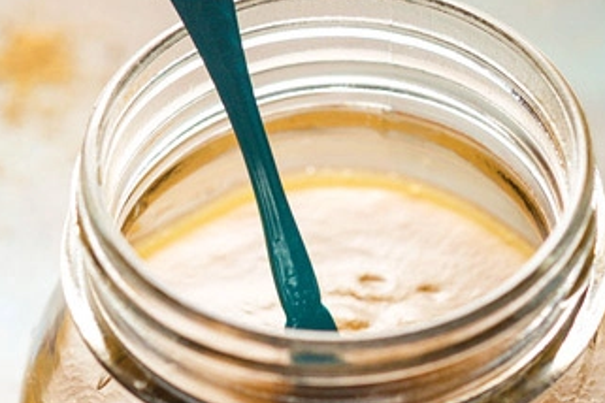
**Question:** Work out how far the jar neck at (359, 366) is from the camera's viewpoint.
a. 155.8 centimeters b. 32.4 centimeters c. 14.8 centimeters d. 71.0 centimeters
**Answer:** b

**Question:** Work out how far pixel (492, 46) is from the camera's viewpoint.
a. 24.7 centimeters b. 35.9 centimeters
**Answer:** b

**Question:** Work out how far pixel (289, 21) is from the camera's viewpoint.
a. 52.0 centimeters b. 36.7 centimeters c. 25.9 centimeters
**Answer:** b

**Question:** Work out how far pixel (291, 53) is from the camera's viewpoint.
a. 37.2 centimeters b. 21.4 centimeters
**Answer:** a

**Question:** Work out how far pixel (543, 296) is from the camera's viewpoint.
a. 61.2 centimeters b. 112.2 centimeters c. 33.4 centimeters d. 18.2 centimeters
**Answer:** c

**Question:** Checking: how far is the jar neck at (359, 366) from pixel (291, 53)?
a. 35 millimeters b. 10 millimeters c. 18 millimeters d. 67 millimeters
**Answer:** d

